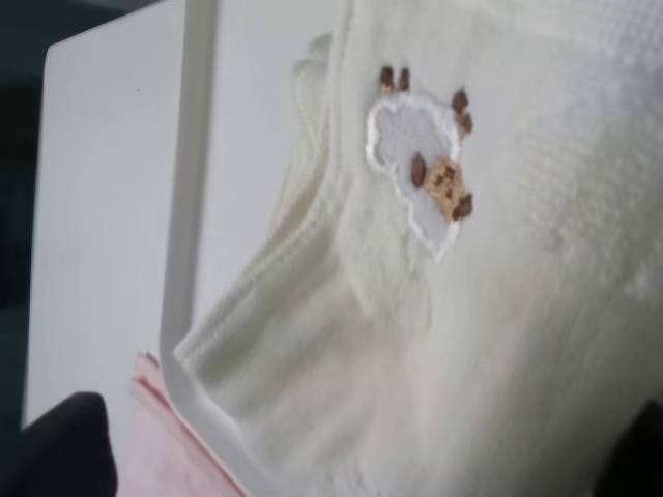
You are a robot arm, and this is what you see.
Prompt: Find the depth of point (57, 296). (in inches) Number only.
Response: 20.4

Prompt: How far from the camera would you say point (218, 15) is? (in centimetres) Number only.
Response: 27.1

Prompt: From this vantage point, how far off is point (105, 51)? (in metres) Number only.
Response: 0.381

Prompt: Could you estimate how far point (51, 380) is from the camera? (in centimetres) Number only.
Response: 55.5

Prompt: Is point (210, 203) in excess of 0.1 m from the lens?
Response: yes

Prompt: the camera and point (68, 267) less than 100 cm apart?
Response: yes

